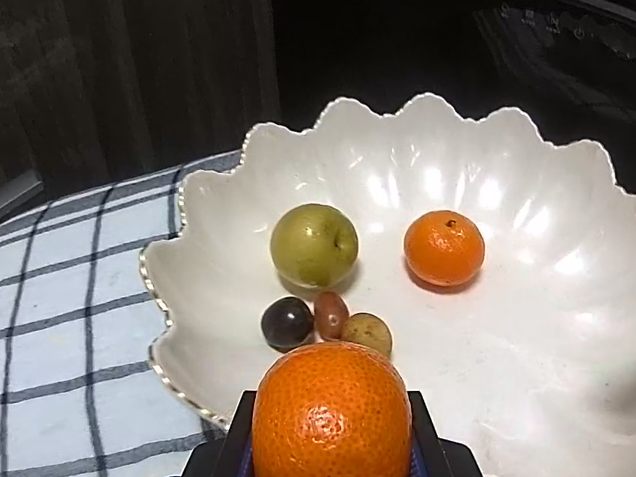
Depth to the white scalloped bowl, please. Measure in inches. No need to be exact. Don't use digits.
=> Nine inches.
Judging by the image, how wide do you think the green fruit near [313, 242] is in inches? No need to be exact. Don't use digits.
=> Two inches.
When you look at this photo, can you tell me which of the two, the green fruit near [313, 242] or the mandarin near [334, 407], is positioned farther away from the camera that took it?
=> The green fruit.
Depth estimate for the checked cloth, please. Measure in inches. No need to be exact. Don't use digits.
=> Nine inches.
